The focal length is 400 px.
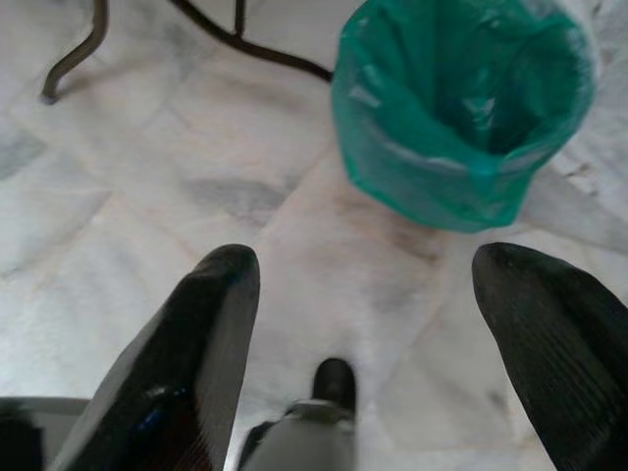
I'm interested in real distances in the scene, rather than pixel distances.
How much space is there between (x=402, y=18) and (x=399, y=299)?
41.8cm

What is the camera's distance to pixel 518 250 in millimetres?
87

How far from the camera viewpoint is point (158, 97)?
0.812m

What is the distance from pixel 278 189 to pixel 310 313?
23.0cm

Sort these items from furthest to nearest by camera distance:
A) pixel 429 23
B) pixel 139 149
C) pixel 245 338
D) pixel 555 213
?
pixel 139 149
pixel 555 213
pixel 429 23
pixel 245 338

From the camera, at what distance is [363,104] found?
45.7 cm

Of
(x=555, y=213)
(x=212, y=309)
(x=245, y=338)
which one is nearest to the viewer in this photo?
(x=212, y=309)

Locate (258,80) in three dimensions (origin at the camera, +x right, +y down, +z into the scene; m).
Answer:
(-0.114, -0.303, 0.800)

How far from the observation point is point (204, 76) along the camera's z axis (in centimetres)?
81.5

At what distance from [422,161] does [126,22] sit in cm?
78.9

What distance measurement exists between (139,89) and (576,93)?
0.774 m

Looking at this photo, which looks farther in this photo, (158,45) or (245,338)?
(158,45)

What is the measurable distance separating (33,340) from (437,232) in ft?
2.396

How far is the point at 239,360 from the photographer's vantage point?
3.21 inches

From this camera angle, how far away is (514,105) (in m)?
0.550

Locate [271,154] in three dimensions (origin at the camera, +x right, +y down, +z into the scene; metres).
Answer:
(-0.082, -0.143, 0.746)

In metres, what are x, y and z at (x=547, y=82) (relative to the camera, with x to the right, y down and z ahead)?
(0.287, -0.183, 0.486)

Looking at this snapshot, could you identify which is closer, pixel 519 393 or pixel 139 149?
pixel 519 393

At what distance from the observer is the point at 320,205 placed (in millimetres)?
712

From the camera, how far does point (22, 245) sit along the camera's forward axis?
740mm

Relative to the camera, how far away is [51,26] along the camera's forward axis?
0.880 meters

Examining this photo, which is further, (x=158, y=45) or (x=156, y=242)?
(x=158, y=45)

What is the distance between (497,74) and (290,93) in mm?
388
